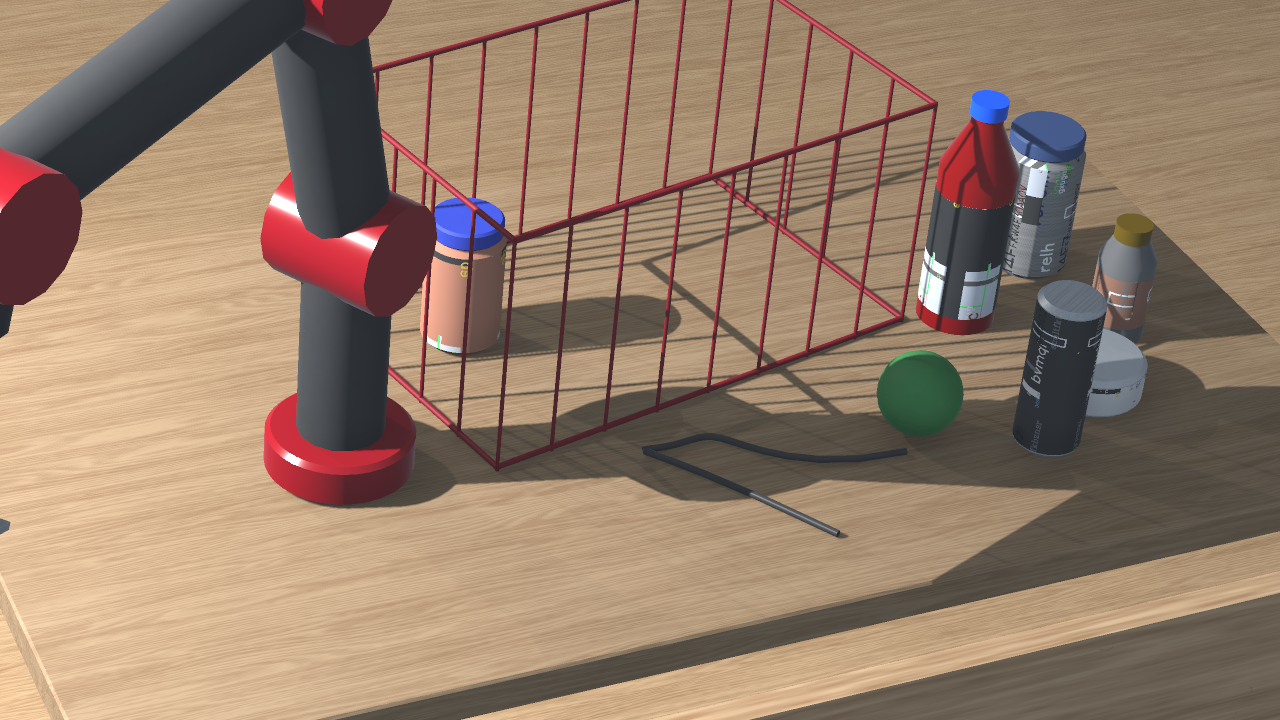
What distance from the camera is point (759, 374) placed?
8.486ft

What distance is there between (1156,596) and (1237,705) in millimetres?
1680

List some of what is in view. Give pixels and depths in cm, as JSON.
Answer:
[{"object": "jar", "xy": [1044, 192], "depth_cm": 268.4}]

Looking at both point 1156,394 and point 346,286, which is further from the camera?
point 1156,394

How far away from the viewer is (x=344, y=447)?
2.39 m

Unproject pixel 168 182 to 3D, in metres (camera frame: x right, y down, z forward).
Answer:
(-0.635, -0.239, 4.417)

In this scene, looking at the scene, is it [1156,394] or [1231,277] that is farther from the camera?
[1231,277]

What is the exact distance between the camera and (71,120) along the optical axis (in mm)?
1986

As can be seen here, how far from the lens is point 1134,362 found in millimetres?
2585

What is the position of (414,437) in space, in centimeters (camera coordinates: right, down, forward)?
(-16.7, 5.7, 242.2)

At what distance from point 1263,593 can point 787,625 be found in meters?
0.37

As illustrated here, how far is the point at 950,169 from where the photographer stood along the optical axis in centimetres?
258.9

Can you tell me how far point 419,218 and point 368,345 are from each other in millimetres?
106

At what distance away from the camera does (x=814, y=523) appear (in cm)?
242.5

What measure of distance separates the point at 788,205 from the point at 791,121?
1.97 m

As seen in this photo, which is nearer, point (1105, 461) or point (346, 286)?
point (346, 286)

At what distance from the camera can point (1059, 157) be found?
8.759 ft

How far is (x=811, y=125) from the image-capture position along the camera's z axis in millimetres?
4696
